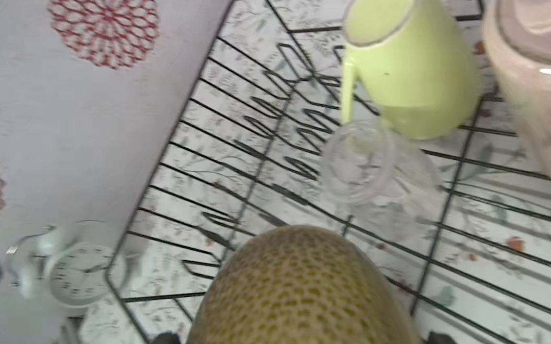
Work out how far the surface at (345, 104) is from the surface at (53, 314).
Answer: Around 678 mm.
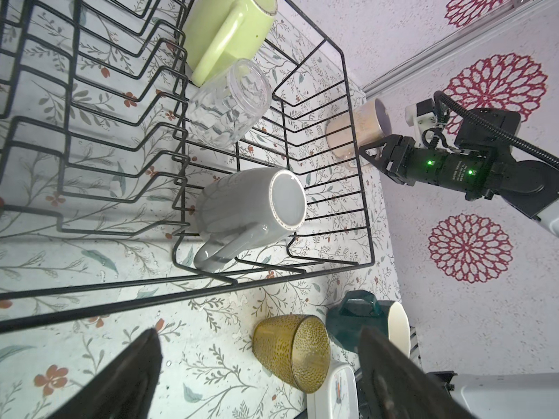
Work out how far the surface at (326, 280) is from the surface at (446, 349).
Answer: Around 521 mm.
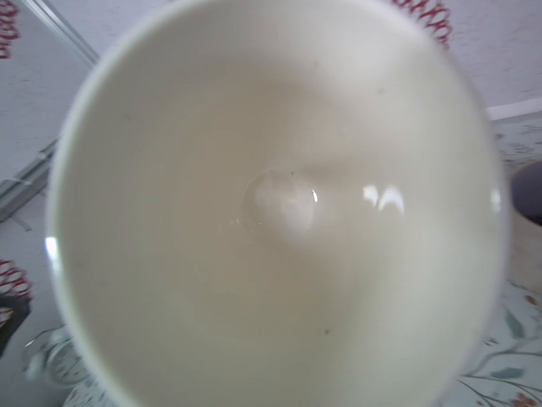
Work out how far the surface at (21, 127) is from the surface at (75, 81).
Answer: Around 180 mm.
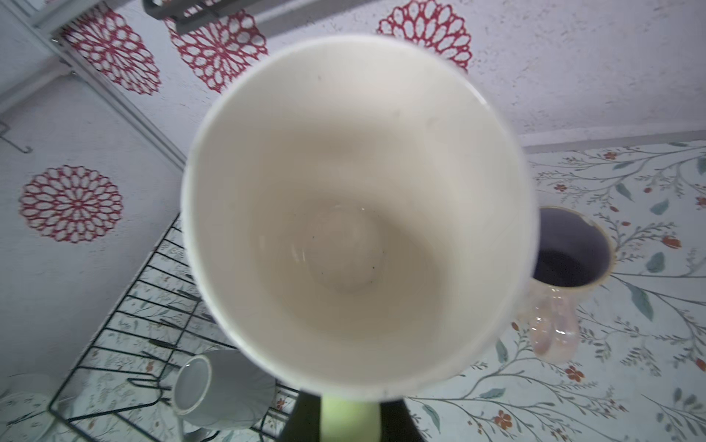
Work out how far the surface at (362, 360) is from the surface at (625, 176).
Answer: Around 513 mm.
